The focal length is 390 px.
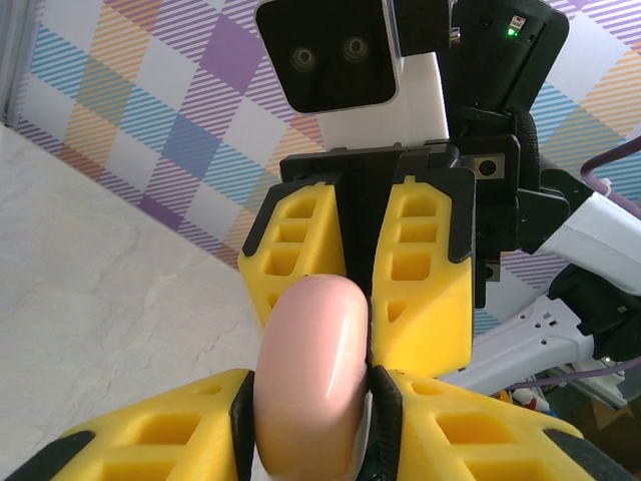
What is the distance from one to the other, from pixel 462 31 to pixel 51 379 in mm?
461

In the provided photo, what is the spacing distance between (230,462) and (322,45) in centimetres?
12.2

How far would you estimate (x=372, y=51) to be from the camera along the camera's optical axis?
12.8 cm

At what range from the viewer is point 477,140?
150 mm

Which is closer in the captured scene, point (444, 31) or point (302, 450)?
point (302, 450)

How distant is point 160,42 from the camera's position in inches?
25.07

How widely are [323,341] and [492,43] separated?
17.5 cm

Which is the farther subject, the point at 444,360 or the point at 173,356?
the point at 173,356

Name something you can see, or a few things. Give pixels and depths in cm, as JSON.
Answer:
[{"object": "pale pink rounded case", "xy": [308, 362], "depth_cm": 7.4}]

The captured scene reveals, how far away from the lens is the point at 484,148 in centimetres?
15.0

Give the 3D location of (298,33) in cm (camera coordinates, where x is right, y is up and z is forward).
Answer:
(-0.5, 6.8, 12.8)

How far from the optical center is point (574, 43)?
0.56 meters

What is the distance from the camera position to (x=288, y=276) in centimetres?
11.4

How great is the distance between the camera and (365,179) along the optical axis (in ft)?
0.51

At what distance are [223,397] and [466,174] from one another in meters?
0.10

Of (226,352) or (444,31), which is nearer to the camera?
(444,31)

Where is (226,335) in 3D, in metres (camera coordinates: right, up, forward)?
(-0.127, -0.135, 0.568)

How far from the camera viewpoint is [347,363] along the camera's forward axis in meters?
0.08
